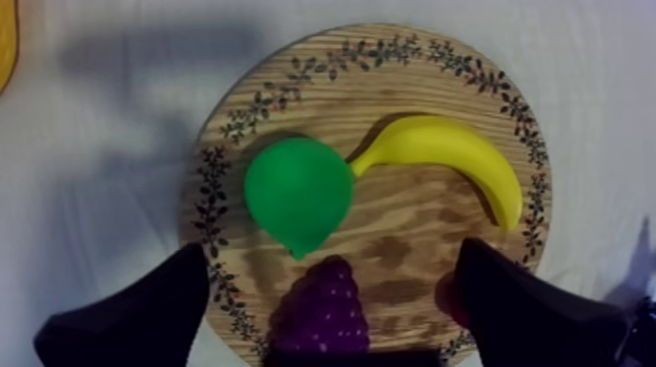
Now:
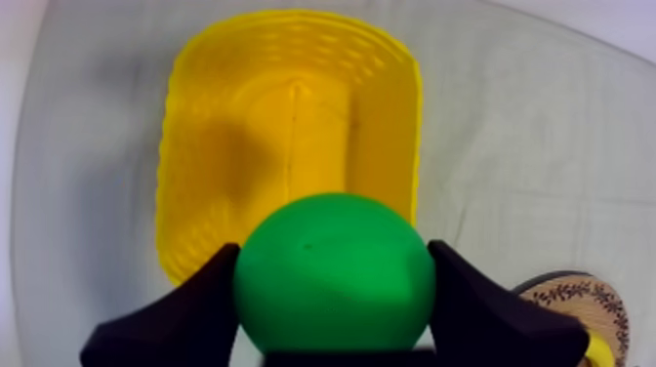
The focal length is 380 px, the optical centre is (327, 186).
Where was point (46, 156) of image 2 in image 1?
out of view
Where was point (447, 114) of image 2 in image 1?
out of view
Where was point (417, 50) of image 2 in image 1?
out of view
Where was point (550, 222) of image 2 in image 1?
out of view
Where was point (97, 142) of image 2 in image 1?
out of view
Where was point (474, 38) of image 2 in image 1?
out of view
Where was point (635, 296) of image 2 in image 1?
[526, 81]
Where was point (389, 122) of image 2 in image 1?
out of view
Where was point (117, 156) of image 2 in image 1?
out of view
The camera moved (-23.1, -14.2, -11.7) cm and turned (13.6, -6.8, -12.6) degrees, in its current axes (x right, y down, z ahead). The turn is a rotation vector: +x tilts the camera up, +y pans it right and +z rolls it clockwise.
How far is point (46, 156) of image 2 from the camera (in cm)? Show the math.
Same point in image 1: out of view, so can't triangulate
Estimated depth ~ 35.8 cm
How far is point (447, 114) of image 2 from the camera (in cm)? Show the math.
Same point in image 1: out of view, so can't triangulate
Estimated depth ~ 38.5 cm
